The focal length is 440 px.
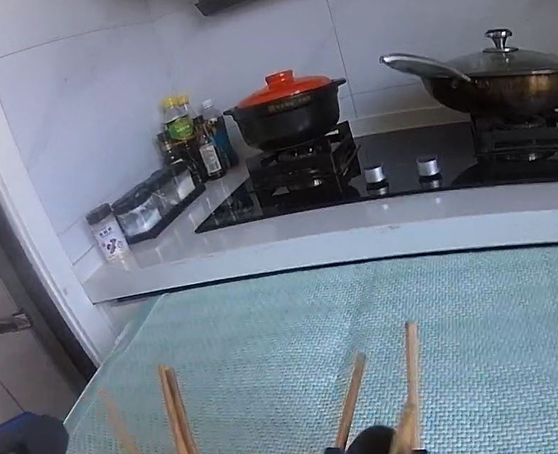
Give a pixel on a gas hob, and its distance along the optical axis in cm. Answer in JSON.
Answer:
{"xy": [417, 166], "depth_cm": 67.5}

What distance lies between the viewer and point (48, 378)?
3.144ft

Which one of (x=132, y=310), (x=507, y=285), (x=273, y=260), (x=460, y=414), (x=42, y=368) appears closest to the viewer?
(x=460, y=414)

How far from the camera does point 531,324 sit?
394 mm

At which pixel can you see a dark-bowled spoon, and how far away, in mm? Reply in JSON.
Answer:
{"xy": [378, 447], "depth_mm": 177}

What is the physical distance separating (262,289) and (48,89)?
2.094 ft

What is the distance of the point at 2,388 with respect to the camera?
1.13 m

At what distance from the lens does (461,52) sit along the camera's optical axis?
3.083ft

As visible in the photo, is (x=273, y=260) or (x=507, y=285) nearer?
(x=507, y=285)

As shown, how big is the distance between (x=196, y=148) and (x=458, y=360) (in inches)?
35.79

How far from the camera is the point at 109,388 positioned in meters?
0.56

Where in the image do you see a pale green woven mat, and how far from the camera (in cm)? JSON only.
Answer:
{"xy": [524, 365], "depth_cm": 34.9}

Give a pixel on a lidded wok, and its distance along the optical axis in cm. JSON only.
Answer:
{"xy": [506, 77], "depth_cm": 58.8}

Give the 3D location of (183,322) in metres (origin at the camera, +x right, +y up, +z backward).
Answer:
(-0.146, -0.137, -0.642)

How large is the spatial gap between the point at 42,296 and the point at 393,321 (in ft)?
2.24

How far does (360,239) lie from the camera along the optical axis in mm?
596

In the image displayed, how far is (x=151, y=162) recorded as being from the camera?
1.09 metres

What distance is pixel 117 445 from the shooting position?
0.45 meters

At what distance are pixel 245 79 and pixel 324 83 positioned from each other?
0.40 metres

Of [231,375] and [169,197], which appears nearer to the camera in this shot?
[231,375]

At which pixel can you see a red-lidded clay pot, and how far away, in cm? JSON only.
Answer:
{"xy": [287, 110], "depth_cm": 80.4}

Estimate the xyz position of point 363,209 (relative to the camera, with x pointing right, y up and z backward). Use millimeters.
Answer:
(125, 28, -651)
